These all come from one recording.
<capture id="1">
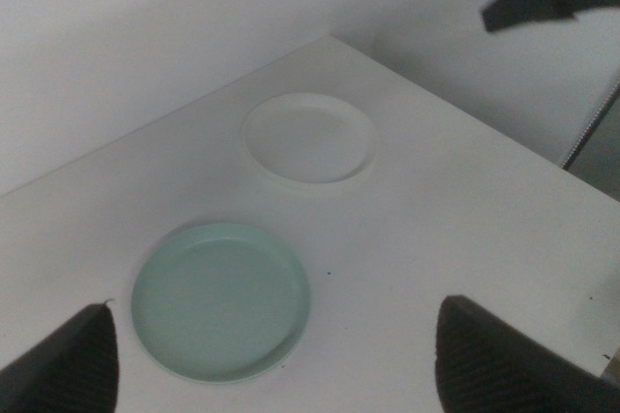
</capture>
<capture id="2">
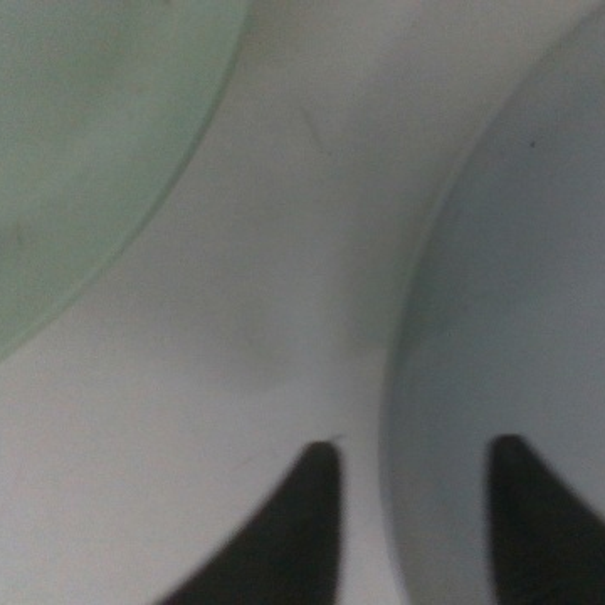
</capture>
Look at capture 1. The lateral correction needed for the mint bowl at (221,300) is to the left.
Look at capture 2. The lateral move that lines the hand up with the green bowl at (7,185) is 6.9 centimetres left.
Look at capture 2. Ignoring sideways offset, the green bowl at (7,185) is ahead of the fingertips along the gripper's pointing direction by 2.6 centimetres.
